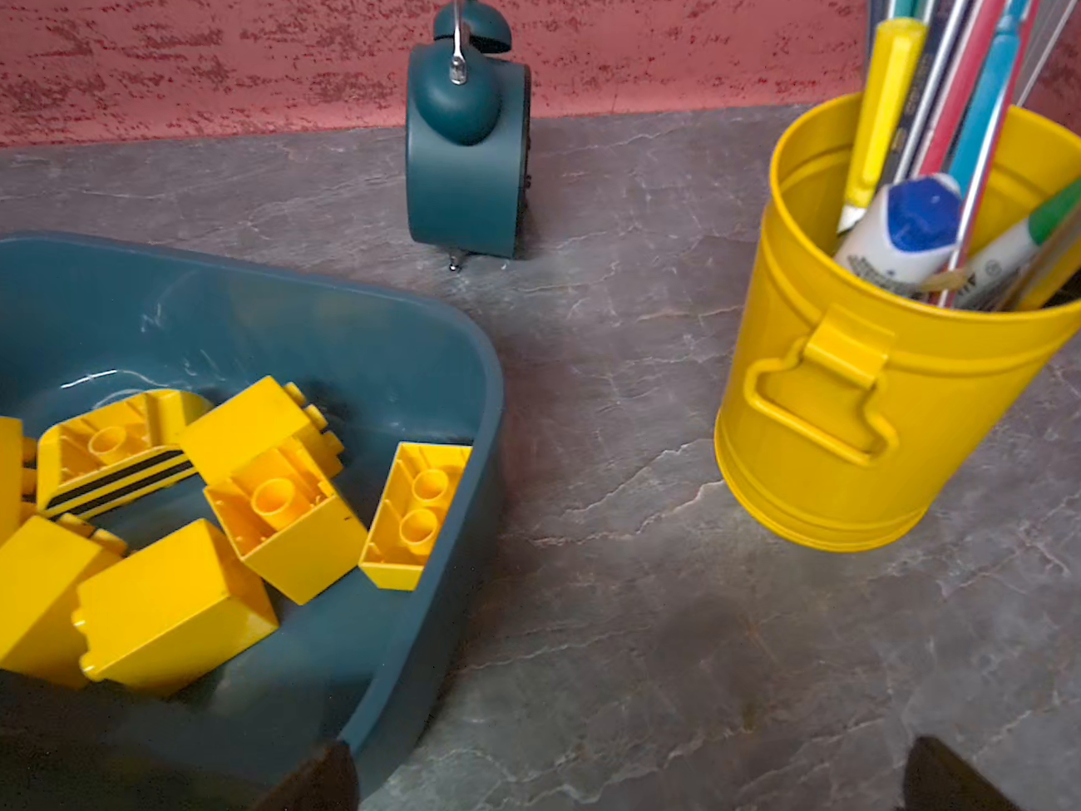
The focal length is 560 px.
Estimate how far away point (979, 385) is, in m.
0.140
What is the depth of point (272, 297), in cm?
21.0
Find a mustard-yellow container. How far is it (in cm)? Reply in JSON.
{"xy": [871, 380], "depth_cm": 13.5}
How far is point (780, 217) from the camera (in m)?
0.143
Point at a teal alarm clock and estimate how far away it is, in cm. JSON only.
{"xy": [466, 86], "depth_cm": 23.1}
